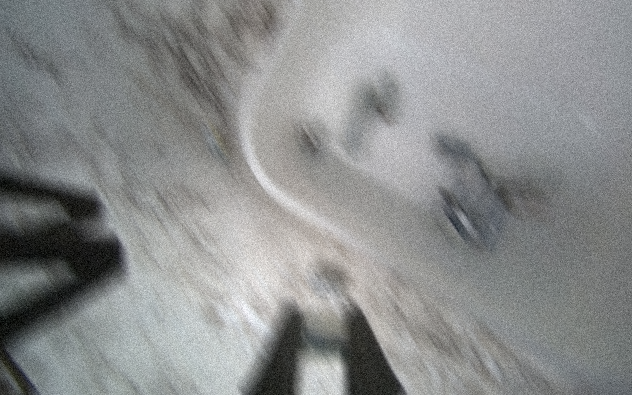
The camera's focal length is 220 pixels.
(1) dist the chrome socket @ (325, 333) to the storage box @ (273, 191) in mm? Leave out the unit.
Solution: 68
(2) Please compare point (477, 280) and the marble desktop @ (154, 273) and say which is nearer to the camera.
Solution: point (477, 280)
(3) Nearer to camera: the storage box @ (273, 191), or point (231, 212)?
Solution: storage box @ (273, 191)
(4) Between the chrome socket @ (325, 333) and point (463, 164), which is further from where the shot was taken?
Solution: point (463, 164)
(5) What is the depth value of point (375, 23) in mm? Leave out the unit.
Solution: 177
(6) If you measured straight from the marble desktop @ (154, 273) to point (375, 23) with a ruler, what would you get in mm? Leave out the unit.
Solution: 272
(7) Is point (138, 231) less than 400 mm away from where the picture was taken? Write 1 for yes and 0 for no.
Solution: 1
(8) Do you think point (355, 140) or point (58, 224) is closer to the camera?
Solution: point (58, 224)
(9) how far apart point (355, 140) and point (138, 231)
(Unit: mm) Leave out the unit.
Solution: 207
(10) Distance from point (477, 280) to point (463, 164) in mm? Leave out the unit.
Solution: 79
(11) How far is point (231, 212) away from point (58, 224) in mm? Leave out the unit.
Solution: 98
